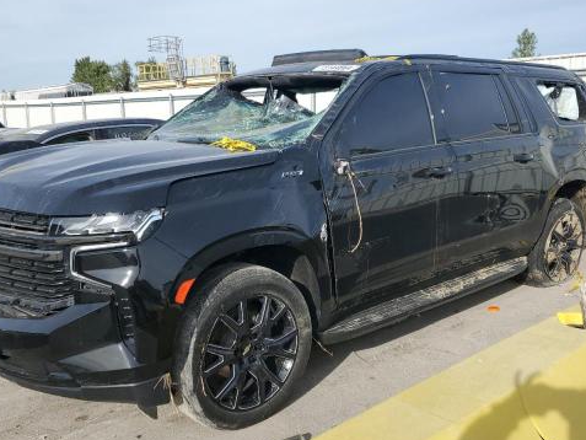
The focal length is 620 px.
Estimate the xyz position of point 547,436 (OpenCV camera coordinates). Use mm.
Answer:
(950, 810, 2289)

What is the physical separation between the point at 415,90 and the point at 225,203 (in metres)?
1.84

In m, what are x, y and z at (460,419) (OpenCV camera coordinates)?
(0.57, 0.69, 2.11)

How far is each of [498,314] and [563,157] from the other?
148cm

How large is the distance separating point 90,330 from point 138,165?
89 cm

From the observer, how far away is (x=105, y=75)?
63.5 meters

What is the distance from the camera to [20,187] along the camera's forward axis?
3129mm

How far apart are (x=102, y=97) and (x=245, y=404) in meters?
19.9

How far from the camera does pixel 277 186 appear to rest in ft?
10.9

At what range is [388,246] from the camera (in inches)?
153

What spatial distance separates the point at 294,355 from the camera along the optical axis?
345 centimetres

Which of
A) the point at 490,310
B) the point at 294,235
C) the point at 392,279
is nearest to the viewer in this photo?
the point at 294,235

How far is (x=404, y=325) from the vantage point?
4.91m

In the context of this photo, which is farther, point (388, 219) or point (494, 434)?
point (388, 219)

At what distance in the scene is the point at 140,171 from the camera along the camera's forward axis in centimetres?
304

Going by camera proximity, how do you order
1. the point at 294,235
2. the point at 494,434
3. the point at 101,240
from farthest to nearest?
the point at 294,235 → the point at 101,240 → the point at 494,434

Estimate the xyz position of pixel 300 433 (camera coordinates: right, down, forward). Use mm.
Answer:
(40, 1152, 3290)

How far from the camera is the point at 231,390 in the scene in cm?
320

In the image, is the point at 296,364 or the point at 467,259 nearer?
the point at 296,364

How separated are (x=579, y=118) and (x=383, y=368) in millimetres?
3359

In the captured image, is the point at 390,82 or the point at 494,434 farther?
the point at 390,82

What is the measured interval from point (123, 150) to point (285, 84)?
1337mm

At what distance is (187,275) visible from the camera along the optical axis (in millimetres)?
2941
